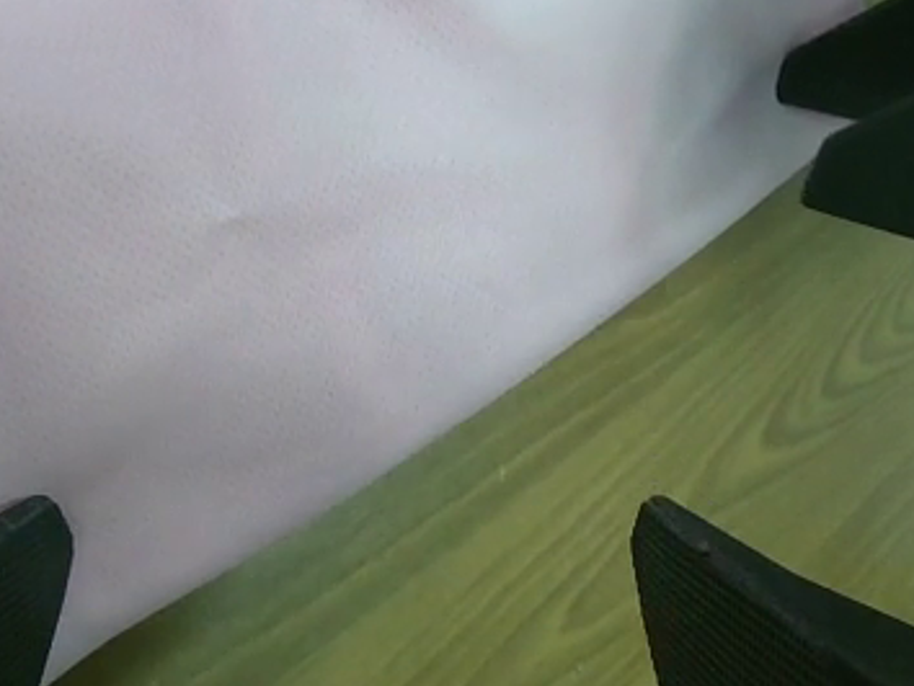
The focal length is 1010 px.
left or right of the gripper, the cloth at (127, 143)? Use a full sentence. Aligning the TCP with the cloth at (127, 143) requires a shift to the left.
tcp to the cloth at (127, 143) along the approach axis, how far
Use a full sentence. The fingertips would draw even with the cloth at (127, 143) after a forward move of 46 mm.
